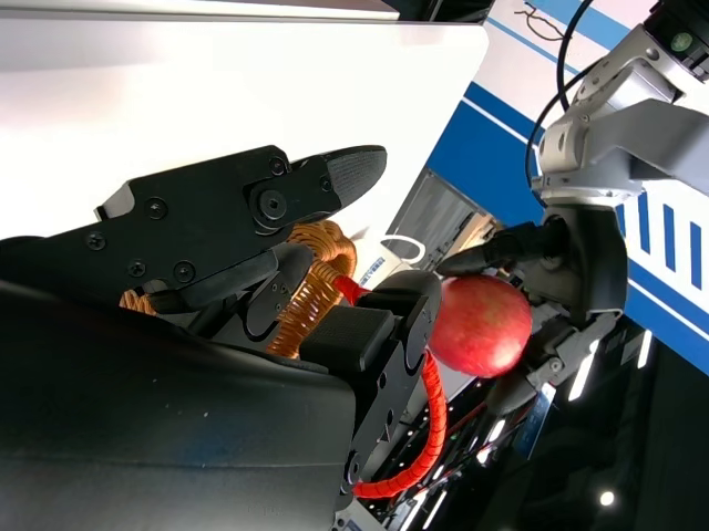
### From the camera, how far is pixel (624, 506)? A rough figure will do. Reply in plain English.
The depth of pixel (624, 506) is 2.9 m.

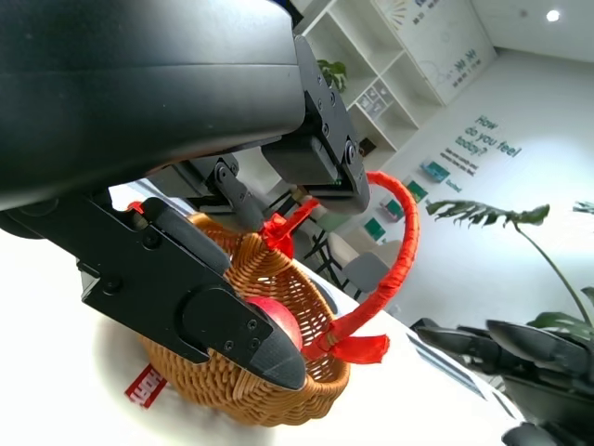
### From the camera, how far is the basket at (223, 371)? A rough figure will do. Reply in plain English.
The depth of the basket at (223, 371) is 0.2 m.

